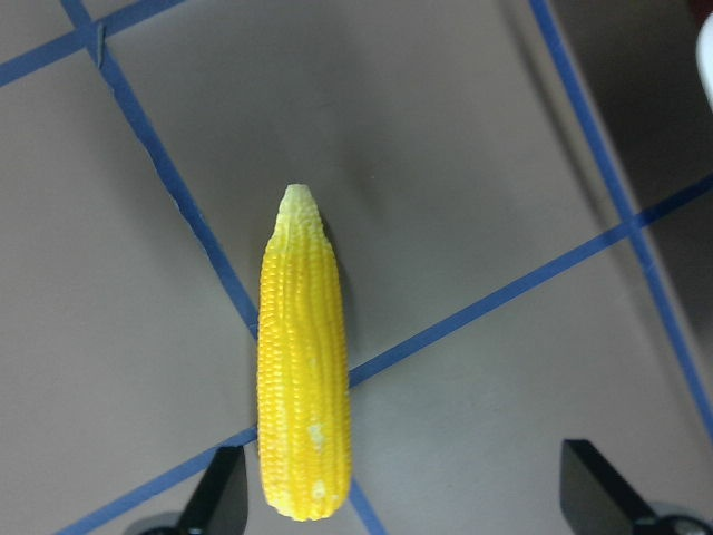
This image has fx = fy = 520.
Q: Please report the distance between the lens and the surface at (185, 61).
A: Roughly 10.7 inches from the viewpoint.
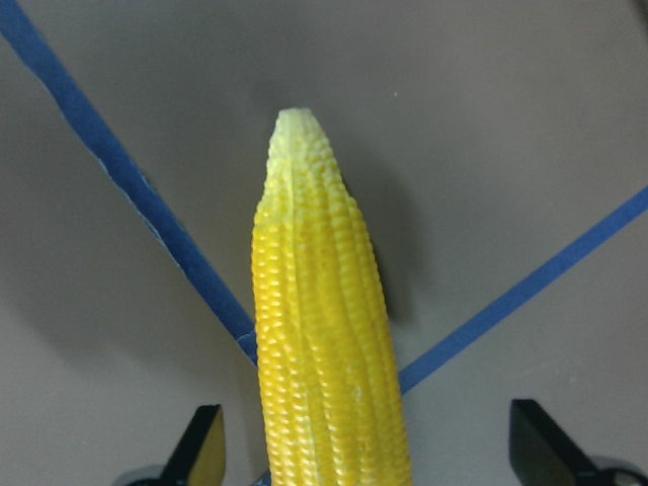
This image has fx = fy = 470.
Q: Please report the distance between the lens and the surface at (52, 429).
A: Roughly 7.0 inches from the viewpoint.
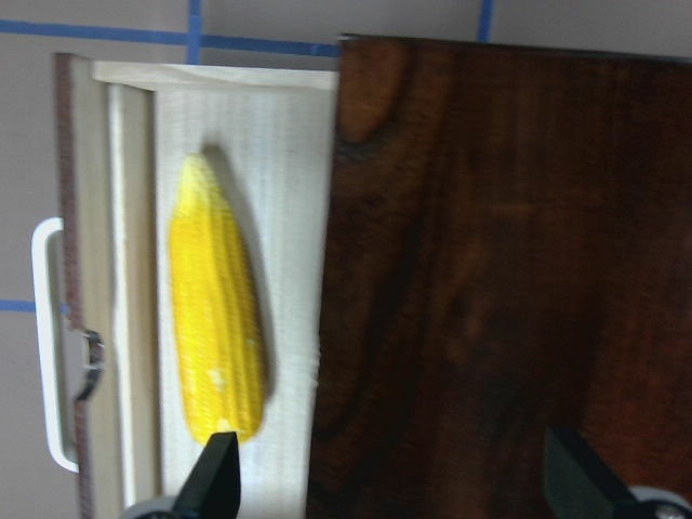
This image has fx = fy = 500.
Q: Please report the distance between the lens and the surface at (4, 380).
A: Roughly 19.0 inches from the viewpoint.
